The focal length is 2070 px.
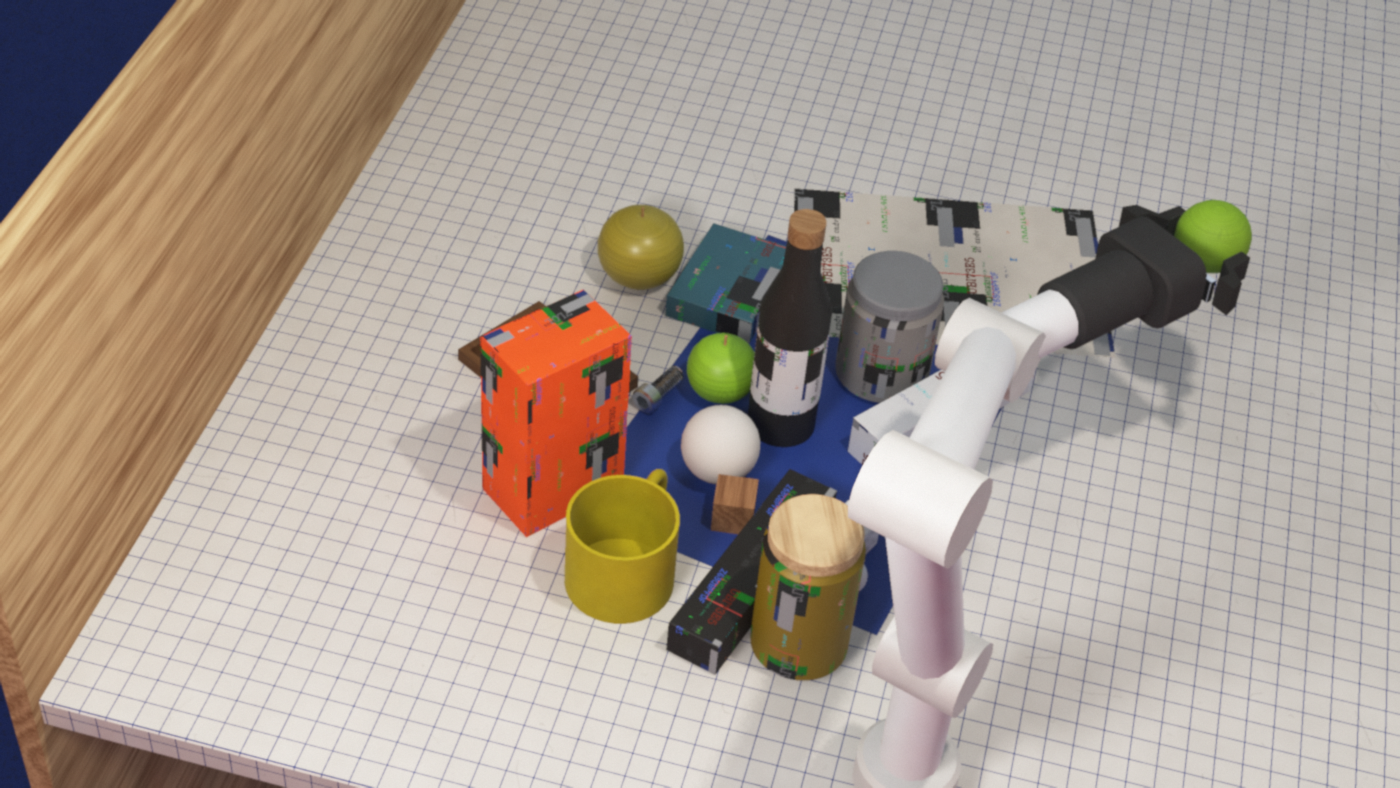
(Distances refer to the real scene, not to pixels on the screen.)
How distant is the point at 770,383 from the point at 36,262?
2.039ft

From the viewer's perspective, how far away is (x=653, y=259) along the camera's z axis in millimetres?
1872

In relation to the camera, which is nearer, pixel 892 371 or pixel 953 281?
pixel 892 371

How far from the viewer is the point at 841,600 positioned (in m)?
1.547

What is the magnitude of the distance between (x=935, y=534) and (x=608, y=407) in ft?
1.725

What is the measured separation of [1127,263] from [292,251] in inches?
29.51

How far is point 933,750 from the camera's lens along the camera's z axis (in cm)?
149.0

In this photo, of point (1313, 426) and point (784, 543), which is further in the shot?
point (1313, 426)

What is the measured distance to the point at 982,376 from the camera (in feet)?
4.666

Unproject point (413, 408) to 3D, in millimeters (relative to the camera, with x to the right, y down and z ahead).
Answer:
(-249, 13, 1794)

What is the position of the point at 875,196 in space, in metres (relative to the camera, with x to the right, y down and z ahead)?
(0.173, -0.195, 2.040)

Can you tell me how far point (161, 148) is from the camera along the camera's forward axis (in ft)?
5.068

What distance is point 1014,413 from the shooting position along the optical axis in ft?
6.031

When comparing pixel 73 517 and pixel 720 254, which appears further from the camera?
pixel 720 254

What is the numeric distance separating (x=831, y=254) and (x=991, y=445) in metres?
0.276

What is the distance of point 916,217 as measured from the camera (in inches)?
79.56

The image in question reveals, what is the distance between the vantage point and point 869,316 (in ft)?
5.806
